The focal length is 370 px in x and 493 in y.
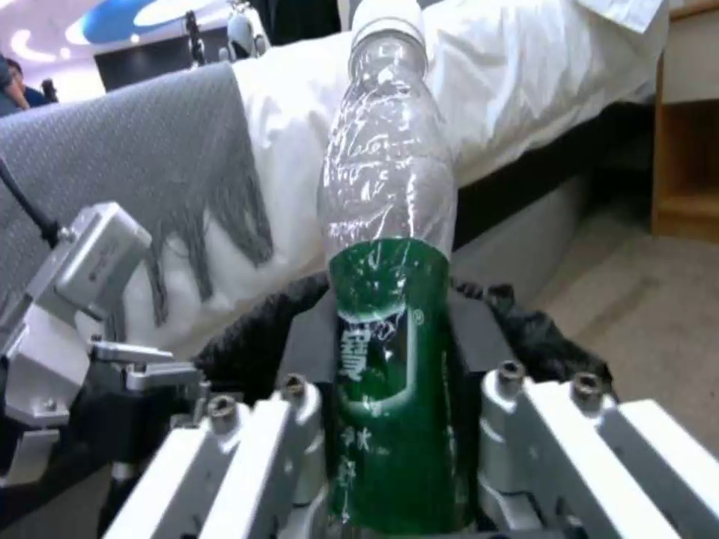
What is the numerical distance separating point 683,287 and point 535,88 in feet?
1.614

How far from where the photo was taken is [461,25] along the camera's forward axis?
68.0cm

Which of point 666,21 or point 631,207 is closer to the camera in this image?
point 666,21

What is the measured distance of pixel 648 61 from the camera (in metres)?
0.853

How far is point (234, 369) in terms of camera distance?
25.5cm

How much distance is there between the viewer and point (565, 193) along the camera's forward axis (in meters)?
1.001

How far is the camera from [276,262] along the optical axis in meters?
0.533

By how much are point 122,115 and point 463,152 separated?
0.522 meters

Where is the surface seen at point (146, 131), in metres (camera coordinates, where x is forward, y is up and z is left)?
(0.463, 0.127, 0.269)

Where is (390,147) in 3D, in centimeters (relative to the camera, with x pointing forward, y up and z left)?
(11.7, 2.8, -1.0)

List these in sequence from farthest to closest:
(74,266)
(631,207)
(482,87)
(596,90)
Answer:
(631,207) → (596,90) → (482,87) → (74,266)

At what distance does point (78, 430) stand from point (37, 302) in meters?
0.050

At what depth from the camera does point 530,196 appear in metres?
0.882

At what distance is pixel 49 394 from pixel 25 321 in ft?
0.088

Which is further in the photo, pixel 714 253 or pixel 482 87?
pixel 714 253

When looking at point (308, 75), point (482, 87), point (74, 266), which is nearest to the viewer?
point (74, 266)

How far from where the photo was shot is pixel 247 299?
0.528m

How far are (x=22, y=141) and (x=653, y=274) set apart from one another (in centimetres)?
120.0

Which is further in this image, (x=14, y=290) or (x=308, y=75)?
(x=308, y=75)

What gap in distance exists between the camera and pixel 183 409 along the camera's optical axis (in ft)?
0.693

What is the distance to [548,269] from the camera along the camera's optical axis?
973mm

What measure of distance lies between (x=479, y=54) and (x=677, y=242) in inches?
28.61

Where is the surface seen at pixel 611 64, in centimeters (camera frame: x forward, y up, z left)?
(82.4, 34.1, -56.9)
